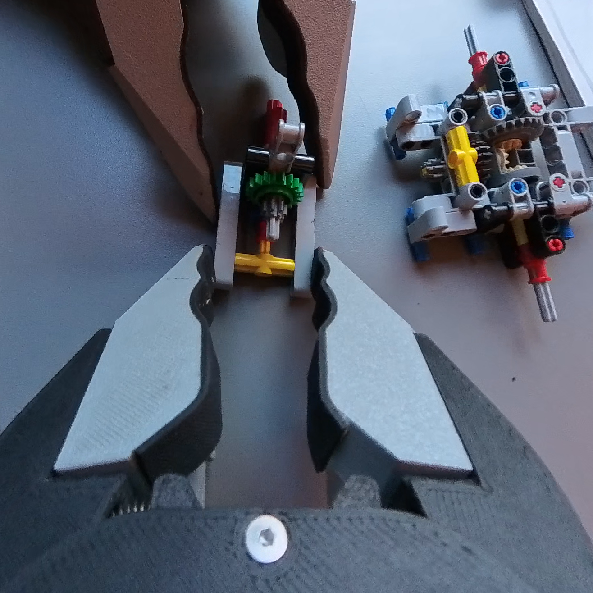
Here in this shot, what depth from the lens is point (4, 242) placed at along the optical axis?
140 millimetres

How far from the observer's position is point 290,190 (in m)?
0.131

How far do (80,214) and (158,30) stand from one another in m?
0.080

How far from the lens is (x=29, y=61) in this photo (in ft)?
0.521

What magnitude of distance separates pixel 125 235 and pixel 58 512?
11.7cm

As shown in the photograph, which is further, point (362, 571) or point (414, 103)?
point (414, 103)

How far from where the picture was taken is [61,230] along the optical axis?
145 millimetres

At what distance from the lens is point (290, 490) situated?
0.135 meters

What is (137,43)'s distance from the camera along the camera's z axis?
0.345 ft

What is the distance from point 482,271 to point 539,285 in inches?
0.82

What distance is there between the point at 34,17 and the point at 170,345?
19.5 centimetres

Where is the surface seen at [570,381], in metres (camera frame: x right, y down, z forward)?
(0.109, 0.034, 0.158)

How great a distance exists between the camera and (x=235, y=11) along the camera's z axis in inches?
7.04

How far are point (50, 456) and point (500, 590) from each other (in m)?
0.070

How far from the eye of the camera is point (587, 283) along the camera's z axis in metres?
0.169

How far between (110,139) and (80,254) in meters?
0.055

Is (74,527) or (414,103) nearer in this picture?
(74,527)

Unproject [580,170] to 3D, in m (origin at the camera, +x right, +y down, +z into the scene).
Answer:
(0.116, -0.053, 0.161)

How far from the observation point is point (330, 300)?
107mm

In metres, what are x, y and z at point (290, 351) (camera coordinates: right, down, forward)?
(-0.003, 0.022, 0.146)
